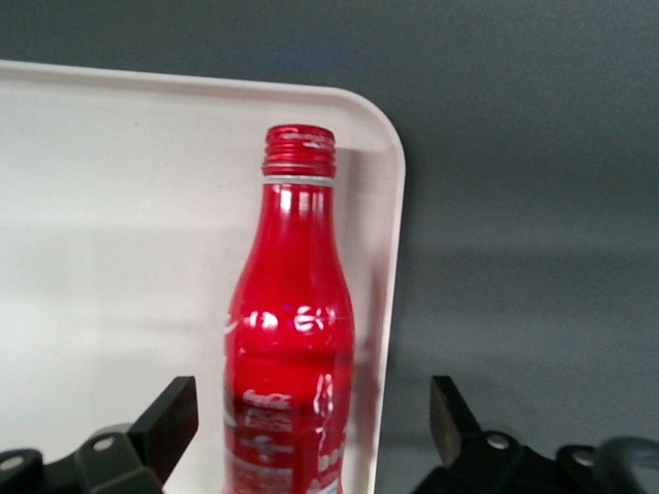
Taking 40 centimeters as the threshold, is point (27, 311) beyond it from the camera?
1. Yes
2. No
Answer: 2
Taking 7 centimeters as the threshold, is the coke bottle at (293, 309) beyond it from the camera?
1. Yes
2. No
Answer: 1
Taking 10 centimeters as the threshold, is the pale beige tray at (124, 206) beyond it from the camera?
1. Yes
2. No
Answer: 1
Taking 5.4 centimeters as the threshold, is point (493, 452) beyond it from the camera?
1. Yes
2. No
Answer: 1
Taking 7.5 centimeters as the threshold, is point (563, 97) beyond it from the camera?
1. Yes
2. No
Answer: 1
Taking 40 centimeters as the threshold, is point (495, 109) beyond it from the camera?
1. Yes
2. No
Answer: 2
